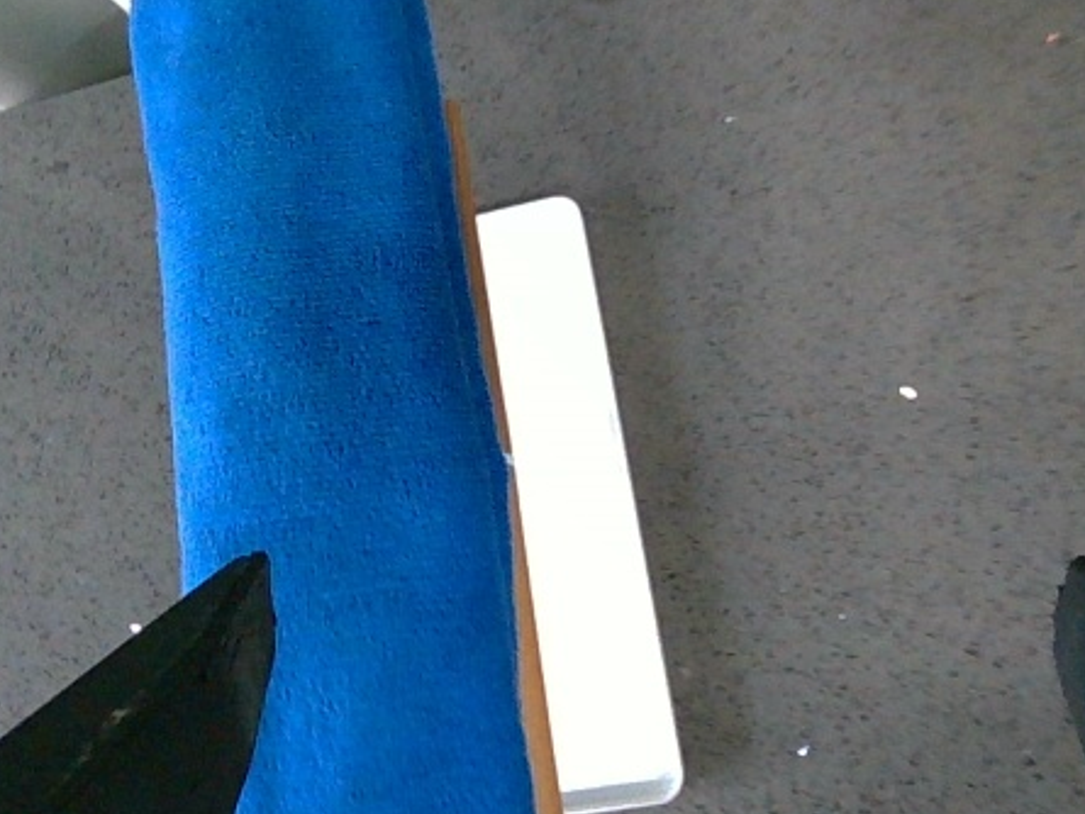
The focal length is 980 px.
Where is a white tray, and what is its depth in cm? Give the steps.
Location: (583, 500)
Edges: (532, 200), (626, 809)
Span in pixels = √((626 − 532)² + (809 − 200)²) = 616 px
Real span ≈ 24.8 cm
Distance = focal length × real span ÷ span in pixels = 980 × 24.8 ÷ 616 = 39.5 cm
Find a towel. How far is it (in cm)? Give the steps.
Location: (313, 449)
Edges: (173, 447), (496, 426)
Span in pixels = √((496 − 173)² + (447 − 426)²) = 324 px
Real span ≈ 8.5 cm
Distance = focal length × real span ÷ span in pixels = 980 × 8.5 ÷ 324 = 25.7 cm
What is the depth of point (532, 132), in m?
0.44
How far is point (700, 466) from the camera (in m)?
0.39
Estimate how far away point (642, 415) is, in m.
0.40
